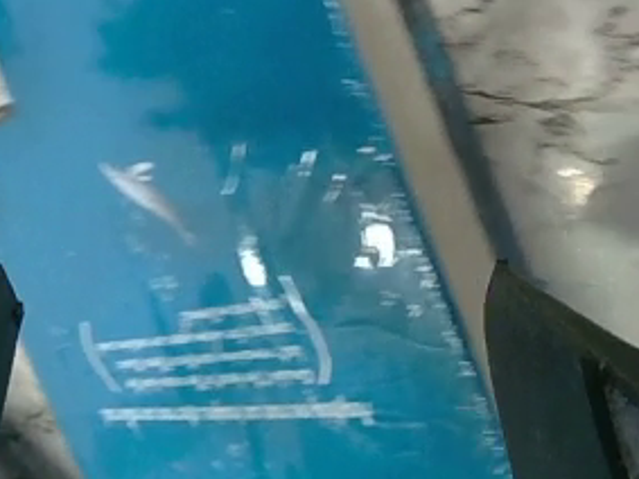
<question>I need the actual distance from the spot at (382, 215) to the spot at (123, 462), not the on-screen one. Give it in mm. Leave out the unit.</question>
<answer>124</answer>
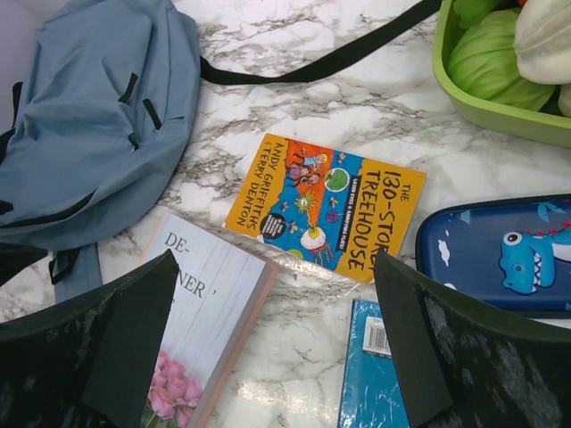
<question>I need the actual distance from the spot at (343, 318) to the spot at (499, 242), not the on-screen one. Give it in mm. Leave out the unit.</question>
<answer>168</answer>
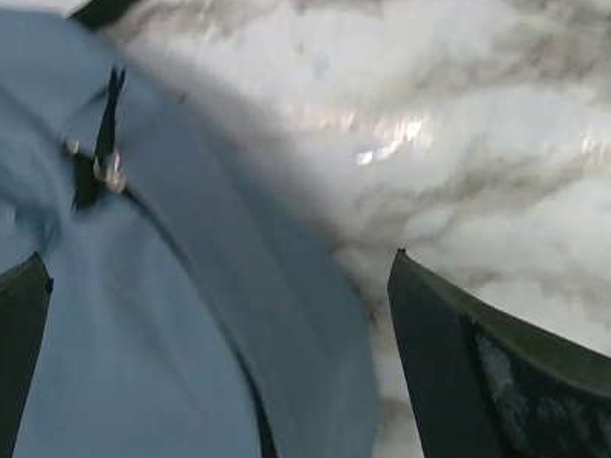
<question>I need the actual distance from the spot at (526, 291) to the spot at (518, 160), not the on-screen one. Give it in mm. Leave out the unit.</question>
<answer>63</answer>
